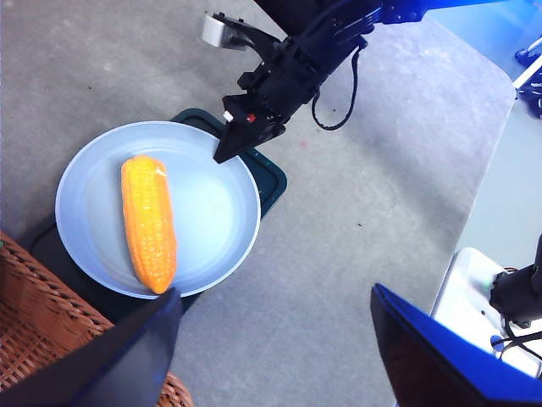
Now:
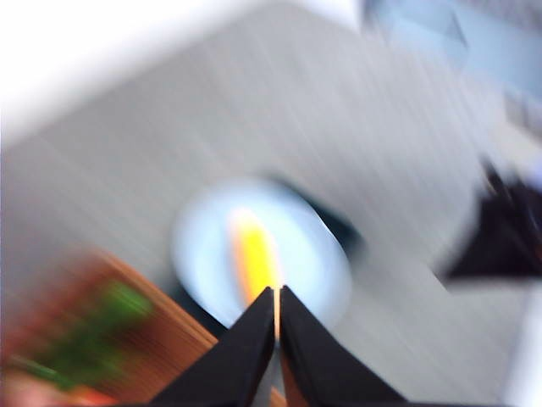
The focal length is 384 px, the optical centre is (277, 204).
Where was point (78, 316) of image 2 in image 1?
out of view
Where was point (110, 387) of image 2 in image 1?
out of view
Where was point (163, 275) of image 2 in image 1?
[30, 217]
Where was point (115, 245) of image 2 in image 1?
out of view
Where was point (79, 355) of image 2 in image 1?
out of view
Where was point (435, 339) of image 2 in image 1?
[354, 295]
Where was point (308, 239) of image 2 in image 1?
[225, 179]
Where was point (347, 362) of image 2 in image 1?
on the gripper
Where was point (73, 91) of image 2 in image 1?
out of view
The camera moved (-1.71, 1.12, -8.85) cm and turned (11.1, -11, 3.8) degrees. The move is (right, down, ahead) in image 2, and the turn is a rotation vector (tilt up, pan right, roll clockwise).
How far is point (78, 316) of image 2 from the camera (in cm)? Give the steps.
Same point in image 1: out of view, so can't triangulate
Depth ~ 42.1 cm
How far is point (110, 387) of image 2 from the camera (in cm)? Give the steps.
Same point in image 1: out of view, so can't triangulate
Depth ~ 39.2 cm
